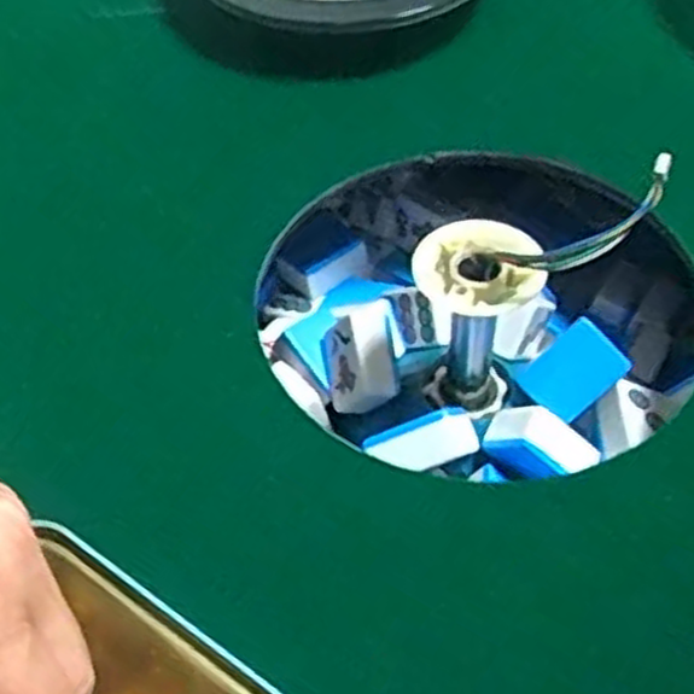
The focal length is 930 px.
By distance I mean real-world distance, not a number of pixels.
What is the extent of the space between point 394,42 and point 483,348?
0.661 ft

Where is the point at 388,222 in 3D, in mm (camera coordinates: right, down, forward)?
(25, -76, 577)

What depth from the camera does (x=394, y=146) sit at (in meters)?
0.481

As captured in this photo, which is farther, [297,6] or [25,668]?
[297,6]

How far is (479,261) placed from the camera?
1.350 ft

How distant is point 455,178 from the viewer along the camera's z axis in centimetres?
53.4

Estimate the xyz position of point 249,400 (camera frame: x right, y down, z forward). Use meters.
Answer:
(-0.040, 0.022, 0.383)

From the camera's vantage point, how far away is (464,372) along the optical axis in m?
0.469

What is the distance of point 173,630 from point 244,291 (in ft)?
0.561

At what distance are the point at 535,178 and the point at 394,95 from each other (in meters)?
0.090

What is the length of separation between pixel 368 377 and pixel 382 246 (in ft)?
0.465

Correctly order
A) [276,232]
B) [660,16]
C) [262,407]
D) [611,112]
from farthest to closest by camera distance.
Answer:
[660,16] > [611,112] > [276,232] > [262,407]

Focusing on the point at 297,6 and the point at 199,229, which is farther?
the point at 297,6

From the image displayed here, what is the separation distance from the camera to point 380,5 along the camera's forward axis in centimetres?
51.9

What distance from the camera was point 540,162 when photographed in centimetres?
48.0

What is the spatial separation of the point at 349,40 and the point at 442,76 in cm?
5.7

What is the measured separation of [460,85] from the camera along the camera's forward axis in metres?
0.526

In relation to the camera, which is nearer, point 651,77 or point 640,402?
point 640,402

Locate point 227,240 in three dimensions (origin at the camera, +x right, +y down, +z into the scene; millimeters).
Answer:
(-57, -51, 444)

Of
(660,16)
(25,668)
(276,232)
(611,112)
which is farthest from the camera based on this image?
(660,16)

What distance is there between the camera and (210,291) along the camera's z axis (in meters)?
0.424

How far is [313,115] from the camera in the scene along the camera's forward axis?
1.677ft
